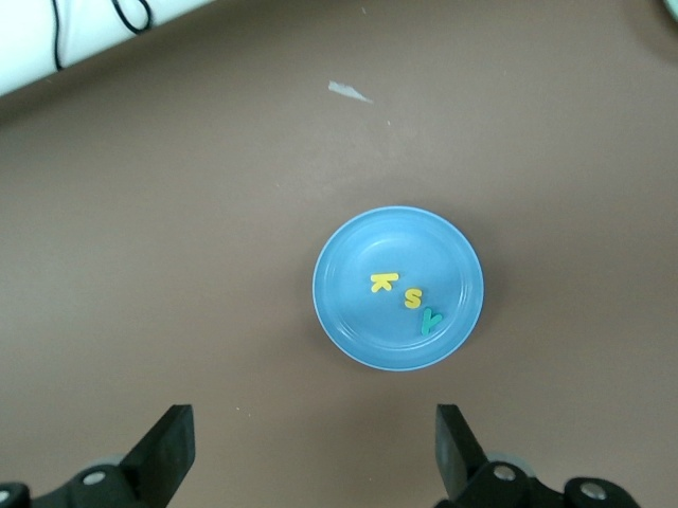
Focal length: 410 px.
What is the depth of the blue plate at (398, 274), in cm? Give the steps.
Actual span ≈ 19.6 cm
Edge pixels: (313, 288), (482, 288)
Span in the image = 482 - 313 = 169 px
Depth = focal length * actual span / span in the image = 410 * 19.6 / 169 = 47.6 cm
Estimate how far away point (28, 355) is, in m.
0.574
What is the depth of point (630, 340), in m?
0.484
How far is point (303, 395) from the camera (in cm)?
53.9
